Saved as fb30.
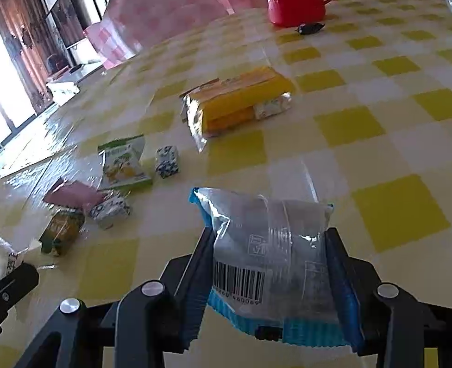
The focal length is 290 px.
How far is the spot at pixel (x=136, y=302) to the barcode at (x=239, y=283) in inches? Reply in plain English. A straight line from the spot at pixel (x=136, y=302) to the barcode at (x=239, y=283) would be 1.7 in long.
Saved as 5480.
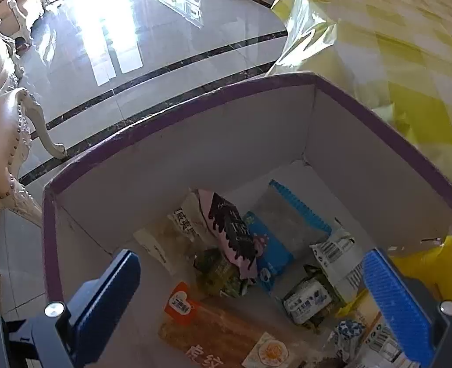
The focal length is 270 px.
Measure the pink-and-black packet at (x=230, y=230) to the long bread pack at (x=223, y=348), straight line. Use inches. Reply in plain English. Between the pink-and-black packet at (x=230, y=230) and the long bread pack at (x=223, y=348), the distance is 3.4 in.
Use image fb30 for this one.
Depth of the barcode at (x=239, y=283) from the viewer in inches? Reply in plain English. The range from the camera to the barcode at (x=239, y=283) is 4.0 in.
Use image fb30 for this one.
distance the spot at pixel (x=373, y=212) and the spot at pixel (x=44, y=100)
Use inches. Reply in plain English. The estimated distance from the spot at pixel (x=44, y=100) to the spot at pixel (x=373, y=212) is 216.3 in.
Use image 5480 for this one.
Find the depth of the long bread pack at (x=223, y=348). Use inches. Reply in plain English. The camera sees the long bread pack at (x=223, y=348) at a depth of 6.2 in.
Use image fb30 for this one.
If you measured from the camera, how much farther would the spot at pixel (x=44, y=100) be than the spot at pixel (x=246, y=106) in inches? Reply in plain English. The offset in depth of the spot at pixel (x=44, y=100) relative to the spot at pixel (x=246, y=106) is 155.3 in.
